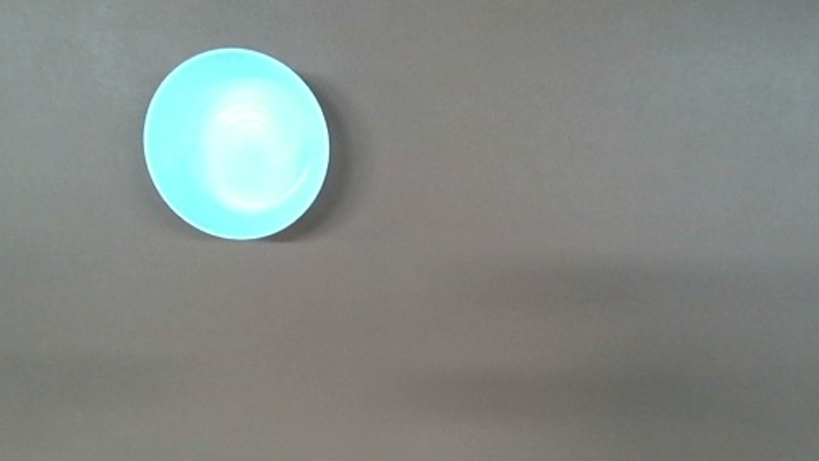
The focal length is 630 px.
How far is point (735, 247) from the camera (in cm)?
46.2
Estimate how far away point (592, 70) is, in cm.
43.4
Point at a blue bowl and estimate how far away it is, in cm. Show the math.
Location: (240, 145)
Endpoints: (236, 47), (236, 239)
Size in pixels = 239 − 47 = 192 px
Real size ≈ 12.4 cm
Distance from the camera = focal length × real size / size in pixels = 630 × 12.4 / 192 = 40.7 cm
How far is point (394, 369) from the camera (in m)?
0.482
